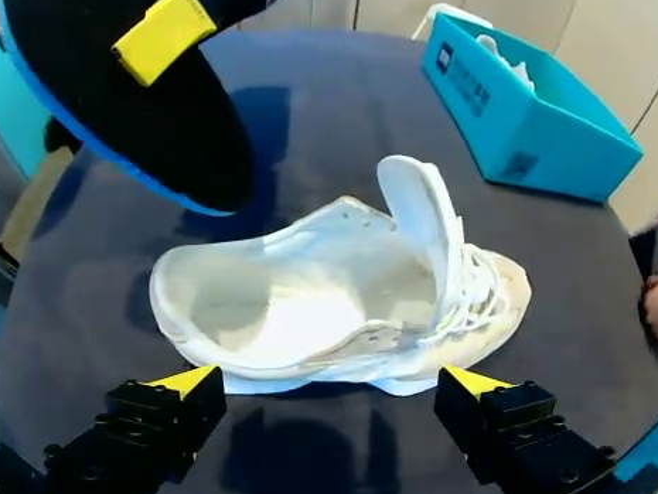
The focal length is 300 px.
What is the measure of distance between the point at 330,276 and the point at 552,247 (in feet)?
1.012

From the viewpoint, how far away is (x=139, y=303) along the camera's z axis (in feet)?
0.784

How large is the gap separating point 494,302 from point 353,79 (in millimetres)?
456

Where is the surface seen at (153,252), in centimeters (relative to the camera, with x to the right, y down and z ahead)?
(-18.0, 0.4, 26.9)

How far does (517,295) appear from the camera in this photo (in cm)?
20.0

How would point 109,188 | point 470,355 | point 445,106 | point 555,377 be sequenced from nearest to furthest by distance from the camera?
point 470,355, point 555,377, point 109,188, point 445,106

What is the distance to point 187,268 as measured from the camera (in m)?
0.150

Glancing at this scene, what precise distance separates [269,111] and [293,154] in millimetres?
112

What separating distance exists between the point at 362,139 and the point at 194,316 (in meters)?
0.311

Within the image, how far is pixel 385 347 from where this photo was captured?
0.140 m

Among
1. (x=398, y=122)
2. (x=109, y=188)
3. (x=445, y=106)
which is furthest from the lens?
(x=445, y=106)

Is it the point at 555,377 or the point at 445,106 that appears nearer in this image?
the point at 555,377

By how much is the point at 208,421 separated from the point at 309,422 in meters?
0.137

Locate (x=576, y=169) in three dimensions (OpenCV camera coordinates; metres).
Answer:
(0.359, -0.120, 0.313)

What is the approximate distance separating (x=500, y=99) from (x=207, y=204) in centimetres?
37.1

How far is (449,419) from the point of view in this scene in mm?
87

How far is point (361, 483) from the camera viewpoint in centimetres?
17.4

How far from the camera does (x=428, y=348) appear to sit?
0.177 metres

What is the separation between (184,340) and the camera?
13.5cm

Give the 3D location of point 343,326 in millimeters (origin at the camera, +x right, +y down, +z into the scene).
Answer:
(10, 55, 202)

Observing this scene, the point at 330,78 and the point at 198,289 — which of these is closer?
the point at 198,289

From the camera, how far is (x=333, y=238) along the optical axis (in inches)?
7.09
